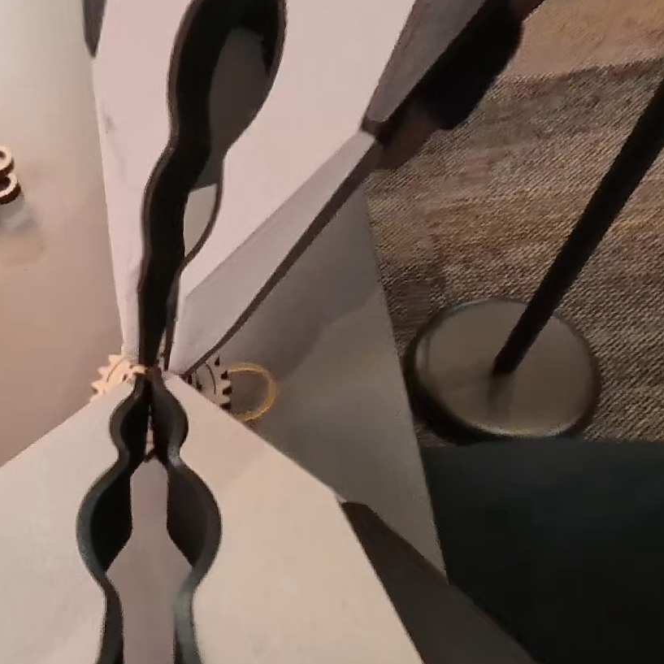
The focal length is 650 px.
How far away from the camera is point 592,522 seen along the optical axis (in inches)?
9.47

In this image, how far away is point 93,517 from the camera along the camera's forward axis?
0.284ft

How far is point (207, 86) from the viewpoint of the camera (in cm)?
14.7

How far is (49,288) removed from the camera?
208 millimetres

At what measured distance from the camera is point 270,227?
131mm

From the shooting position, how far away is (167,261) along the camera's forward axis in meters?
0.143
